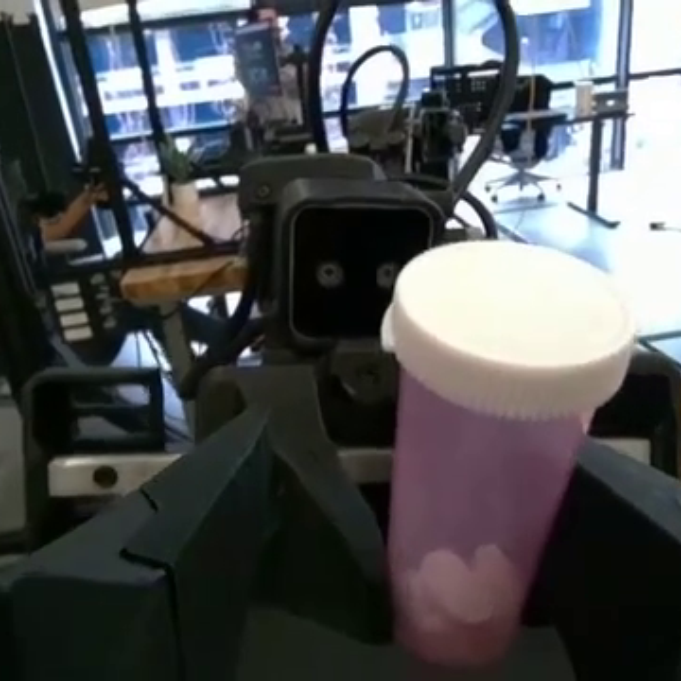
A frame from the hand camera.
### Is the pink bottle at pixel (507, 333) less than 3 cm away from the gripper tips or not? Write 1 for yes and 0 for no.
0

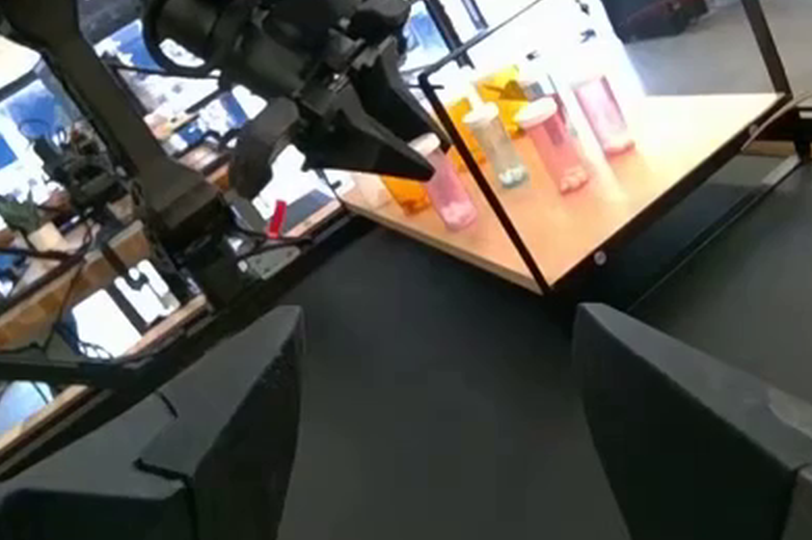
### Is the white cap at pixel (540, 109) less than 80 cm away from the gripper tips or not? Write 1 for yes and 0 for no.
1

